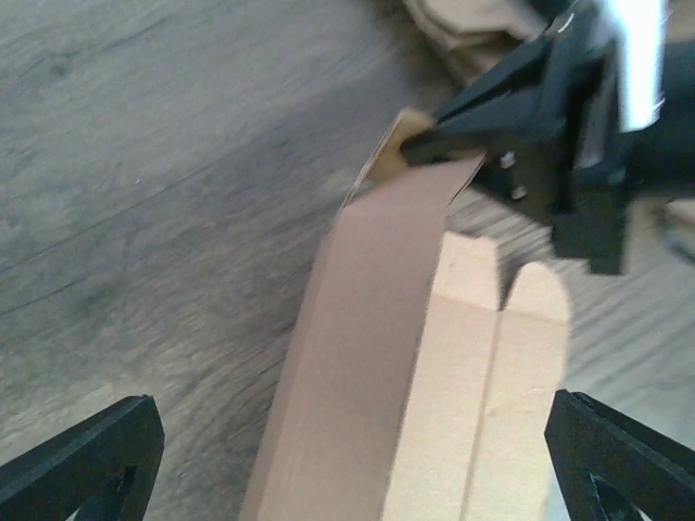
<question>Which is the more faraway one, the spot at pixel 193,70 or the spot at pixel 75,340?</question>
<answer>The spot at pixel 193,70</answer>
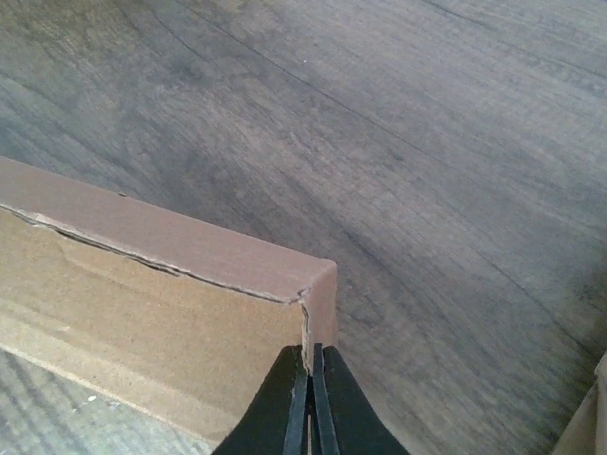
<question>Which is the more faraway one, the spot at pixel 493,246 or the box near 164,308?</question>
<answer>The spot at pixel 493,246</answer>
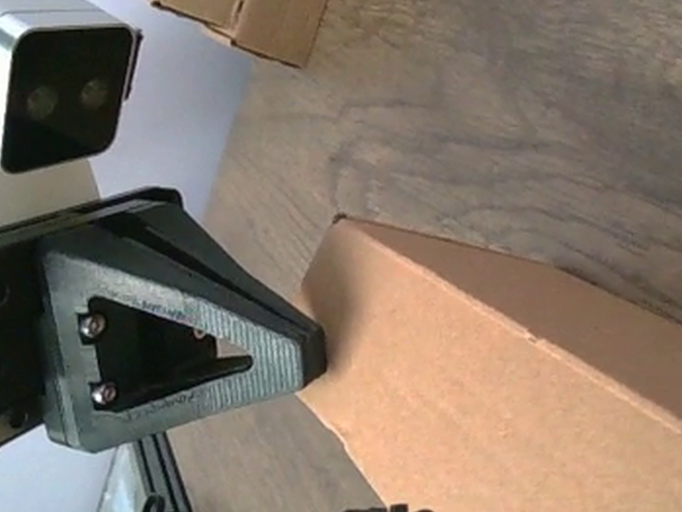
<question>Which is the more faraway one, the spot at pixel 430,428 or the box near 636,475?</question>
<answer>The spot at pixel 430,428</answer>
